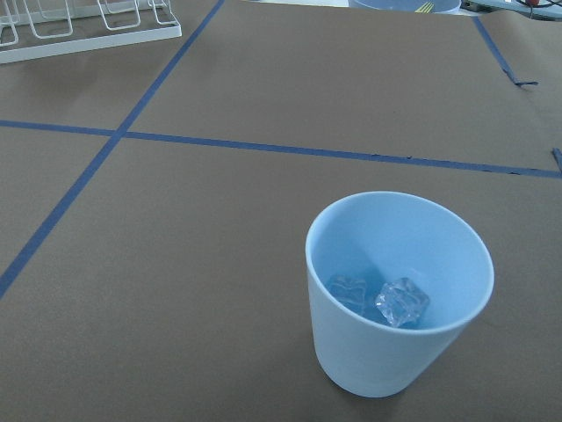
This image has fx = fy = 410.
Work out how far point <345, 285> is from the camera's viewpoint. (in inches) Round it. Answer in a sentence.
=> Point <345, 285> appears at a camera distance of 9 inches.
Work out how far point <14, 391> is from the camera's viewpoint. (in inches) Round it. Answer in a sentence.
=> Point <14, 391> appears at a camera distance of 8 inches.
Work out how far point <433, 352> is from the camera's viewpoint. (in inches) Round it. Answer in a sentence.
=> Point <433, 352> appears at a camera distance of 6 inches.
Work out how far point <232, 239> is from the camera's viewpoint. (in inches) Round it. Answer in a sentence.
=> Point <232, 239> appears at a camera distance of 11 inches.
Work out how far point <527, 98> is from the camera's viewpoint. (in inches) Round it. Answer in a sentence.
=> Point <527, 98> appears at a camera distance of 18 inches.
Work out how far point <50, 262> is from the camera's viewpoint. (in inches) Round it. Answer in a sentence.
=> Point <50, 262> appears at a camera distance of 11 inches.
